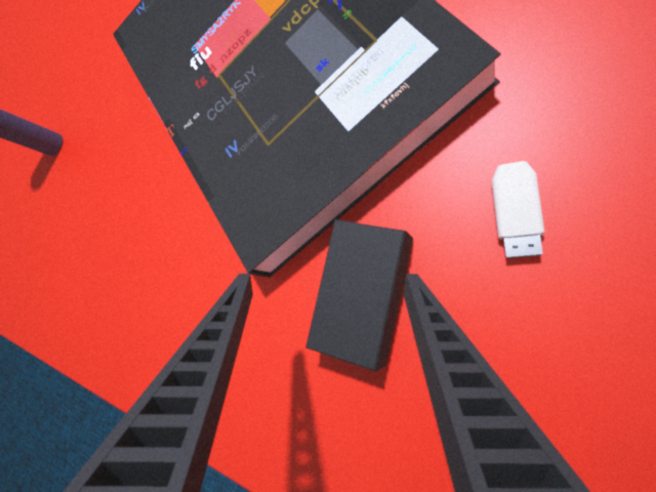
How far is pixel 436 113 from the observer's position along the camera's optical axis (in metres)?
0.176

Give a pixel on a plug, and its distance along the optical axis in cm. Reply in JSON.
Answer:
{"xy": [518, 209], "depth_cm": 16.2}

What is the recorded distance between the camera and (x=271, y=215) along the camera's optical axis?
0.196 meters

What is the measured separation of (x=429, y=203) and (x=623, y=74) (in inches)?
3.84

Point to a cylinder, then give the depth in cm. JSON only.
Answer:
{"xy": [29, 134], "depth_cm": 30.0}

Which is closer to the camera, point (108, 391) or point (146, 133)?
point (108, 391)

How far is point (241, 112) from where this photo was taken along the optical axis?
21.7 centimetres

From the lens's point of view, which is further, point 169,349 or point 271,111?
point 169,349

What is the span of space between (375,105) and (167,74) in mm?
155

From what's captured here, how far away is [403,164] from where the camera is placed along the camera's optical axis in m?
0.195

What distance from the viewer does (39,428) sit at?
133.7 centimetres

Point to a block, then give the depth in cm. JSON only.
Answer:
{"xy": [360, 293], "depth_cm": 17.2}

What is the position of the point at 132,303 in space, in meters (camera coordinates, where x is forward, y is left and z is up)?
(0.257, 0.136, -0.040)

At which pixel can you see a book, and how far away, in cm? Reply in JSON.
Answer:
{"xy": [300, 103], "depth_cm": 20.1}

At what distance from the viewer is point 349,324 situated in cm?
17.2

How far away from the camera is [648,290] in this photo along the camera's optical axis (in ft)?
0.477

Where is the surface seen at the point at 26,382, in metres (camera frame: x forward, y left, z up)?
(1.410, 1.152, -0.522)

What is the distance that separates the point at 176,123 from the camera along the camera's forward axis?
237mm

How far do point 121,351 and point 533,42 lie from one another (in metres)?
0.305

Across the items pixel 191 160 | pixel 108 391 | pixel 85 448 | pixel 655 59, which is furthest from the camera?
pixel 85 448

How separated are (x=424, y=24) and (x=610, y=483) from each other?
8.27 inches
